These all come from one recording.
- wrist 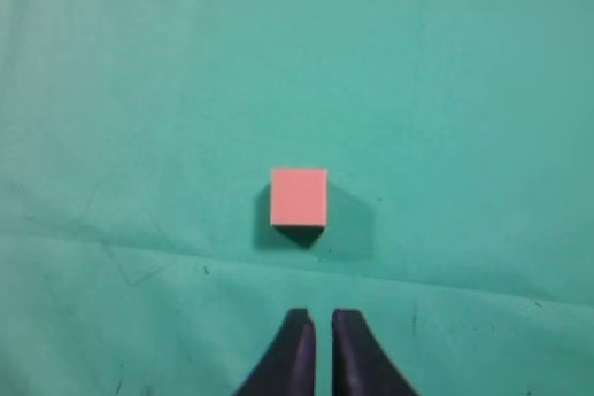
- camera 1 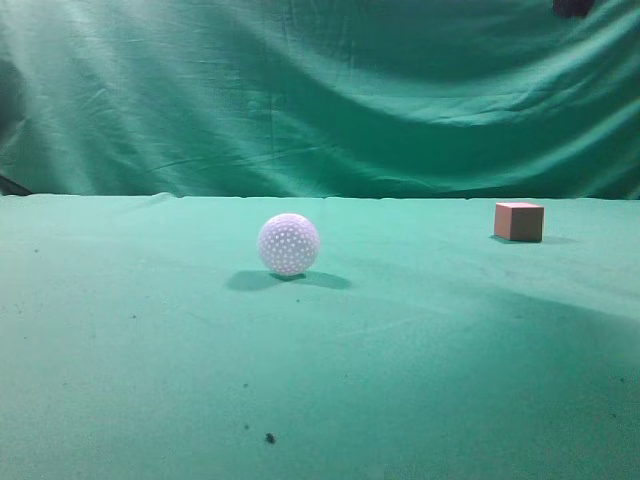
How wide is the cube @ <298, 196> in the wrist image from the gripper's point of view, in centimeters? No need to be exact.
around 3 centimeters
